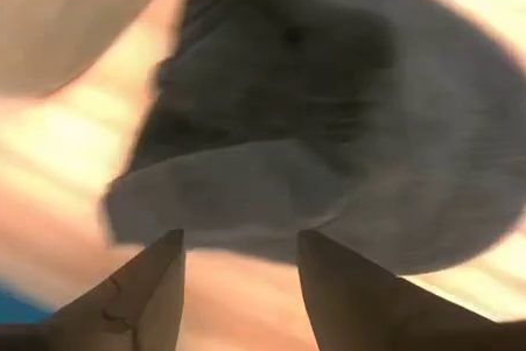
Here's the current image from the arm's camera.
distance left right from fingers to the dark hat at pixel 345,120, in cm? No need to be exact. right: 6
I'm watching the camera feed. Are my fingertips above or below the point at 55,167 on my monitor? below
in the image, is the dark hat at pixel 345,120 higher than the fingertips yes
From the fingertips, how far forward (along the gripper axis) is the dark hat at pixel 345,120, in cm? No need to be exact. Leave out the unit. 10
